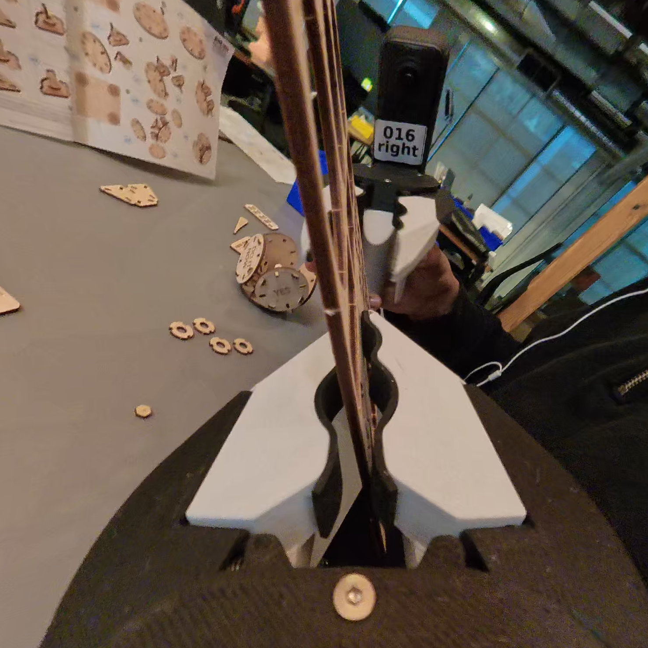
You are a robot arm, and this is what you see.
The actual distance between the point at (x=14, y=515) and the point at (x=162, y=381) is close to 4 inches.
When the point at (x=400, y=338) and the point at (x=430, y=421) are compared by distance to the camera, the closer is the point at (x=430, y=421).
Looking at the point at (x=614, y=541) and the point at (x=14, y=515), the camera sits closer to the point at (x=614, y=541).
Looking through the camera, the point at (x=234, y=354) is about 12 inches away.
